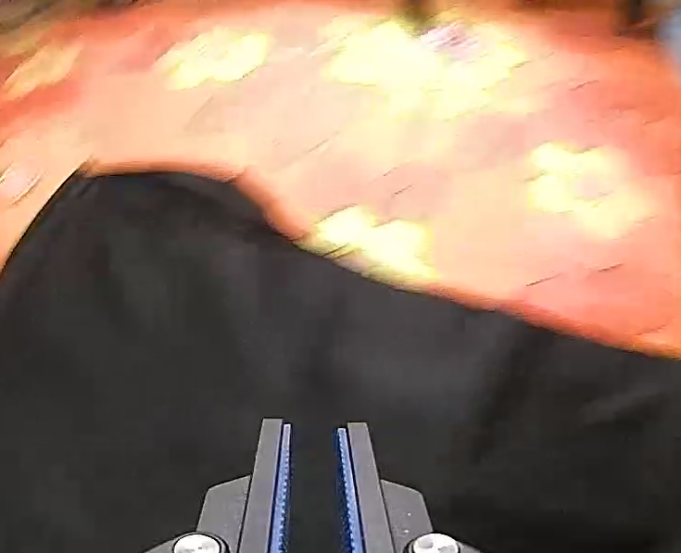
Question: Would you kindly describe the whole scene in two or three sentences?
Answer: A large piece of black fabric fills much of the lower part of the view, lying against a bright orange-red background with yellow patches. A gripper with two grey jaws reaches in from the bottom edge. The background is blurred, as if the camera was moving.

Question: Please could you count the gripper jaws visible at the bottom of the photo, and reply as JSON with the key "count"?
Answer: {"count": 2}

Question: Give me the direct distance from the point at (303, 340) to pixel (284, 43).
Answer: About 241 mm

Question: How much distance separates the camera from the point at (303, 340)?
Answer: About 213 mm

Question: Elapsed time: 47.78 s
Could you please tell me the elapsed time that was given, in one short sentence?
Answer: The elapsed time given is 47.78 s.

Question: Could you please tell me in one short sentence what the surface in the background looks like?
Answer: It is a bright orange-red surface with pale yellow, flower-like patches.

